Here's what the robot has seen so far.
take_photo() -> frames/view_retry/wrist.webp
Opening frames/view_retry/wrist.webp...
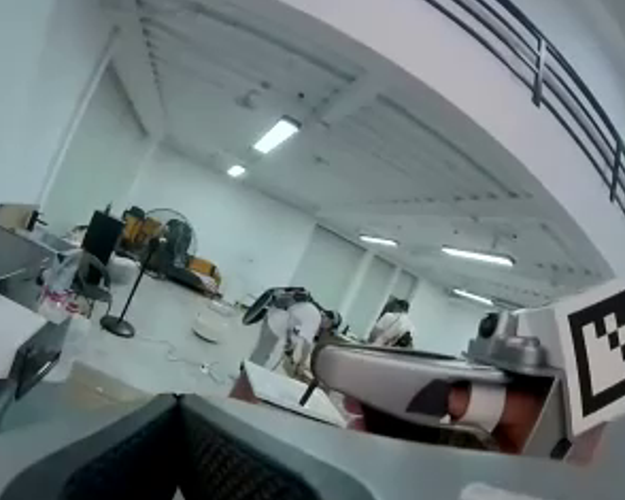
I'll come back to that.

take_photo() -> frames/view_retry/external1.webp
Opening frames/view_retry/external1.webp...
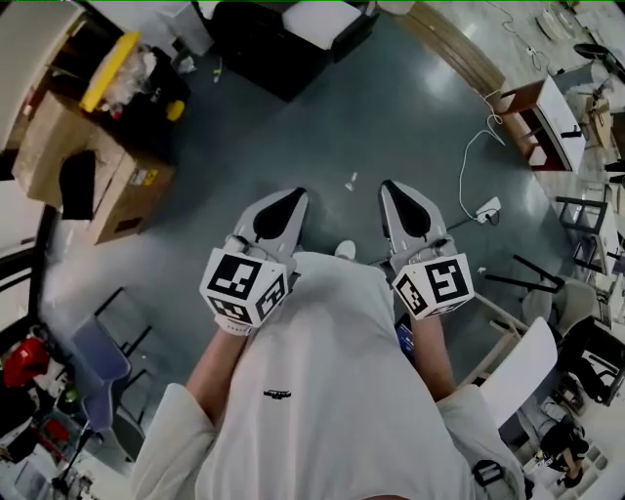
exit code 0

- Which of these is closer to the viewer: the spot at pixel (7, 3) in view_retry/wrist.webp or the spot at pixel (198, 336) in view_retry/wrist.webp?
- Pretty sure it's the spot at pixel (7, 3) in view_retry/wrist.webp.
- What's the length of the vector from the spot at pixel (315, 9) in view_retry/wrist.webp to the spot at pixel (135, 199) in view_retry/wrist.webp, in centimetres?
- About 453 cm.
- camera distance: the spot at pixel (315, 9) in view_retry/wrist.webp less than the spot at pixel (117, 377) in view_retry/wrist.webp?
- Yes.
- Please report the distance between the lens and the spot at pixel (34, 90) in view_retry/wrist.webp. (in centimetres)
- I'd estimate 132 cm.
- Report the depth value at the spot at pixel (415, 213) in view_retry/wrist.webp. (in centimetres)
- Somewhere near 459 cm.
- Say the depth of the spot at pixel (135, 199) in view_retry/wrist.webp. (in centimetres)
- Approximately 485 cm.
